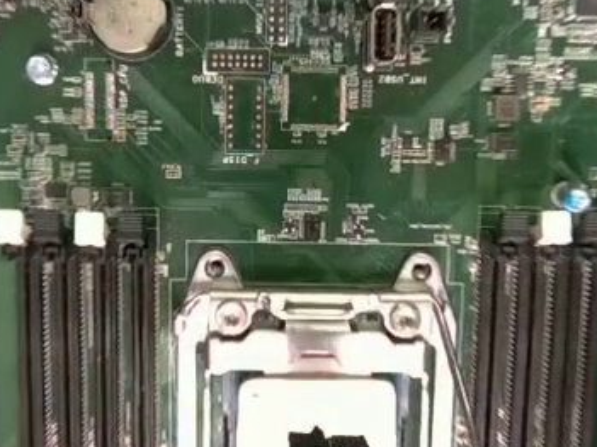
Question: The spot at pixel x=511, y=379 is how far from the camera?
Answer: approximately 187 mm

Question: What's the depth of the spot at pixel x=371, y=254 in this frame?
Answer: approximately 184 mm

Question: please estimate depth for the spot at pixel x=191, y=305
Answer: approximately 179 mm

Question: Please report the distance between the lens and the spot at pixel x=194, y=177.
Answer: approximately 180 mm

